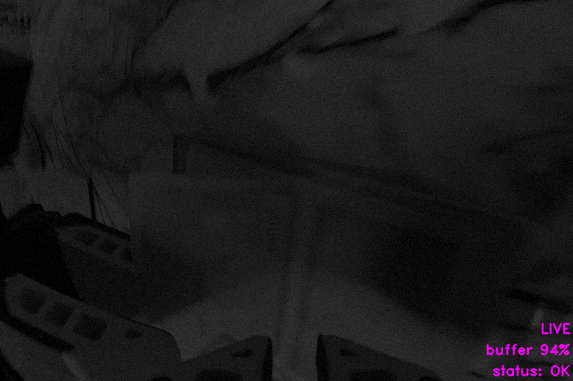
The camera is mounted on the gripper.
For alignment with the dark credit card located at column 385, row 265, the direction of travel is right.
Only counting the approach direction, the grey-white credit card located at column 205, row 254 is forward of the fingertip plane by 28 millimeters.
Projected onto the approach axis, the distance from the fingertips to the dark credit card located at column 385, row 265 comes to 21 millimeters.
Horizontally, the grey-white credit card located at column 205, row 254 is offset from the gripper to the left.
